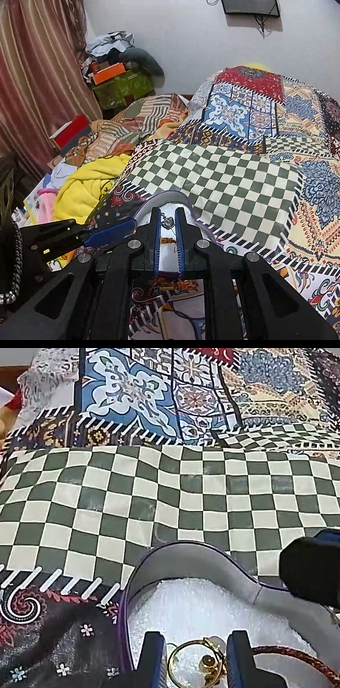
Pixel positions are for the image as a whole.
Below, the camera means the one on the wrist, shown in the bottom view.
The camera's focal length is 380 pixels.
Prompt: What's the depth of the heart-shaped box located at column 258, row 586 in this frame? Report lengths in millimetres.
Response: Its depth is about 172mm.

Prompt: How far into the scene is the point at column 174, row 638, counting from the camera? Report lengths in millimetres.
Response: Estimated at 149mm.

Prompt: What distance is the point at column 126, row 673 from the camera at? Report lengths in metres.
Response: The point at column 126, row 673 sits about 0.094m away.

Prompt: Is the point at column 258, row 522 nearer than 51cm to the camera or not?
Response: Yep.

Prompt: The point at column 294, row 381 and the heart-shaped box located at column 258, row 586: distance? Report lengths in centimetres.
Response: Somewhere around 49.2cm.

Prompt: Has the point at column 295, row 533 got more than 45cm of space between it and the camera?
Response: Nope.

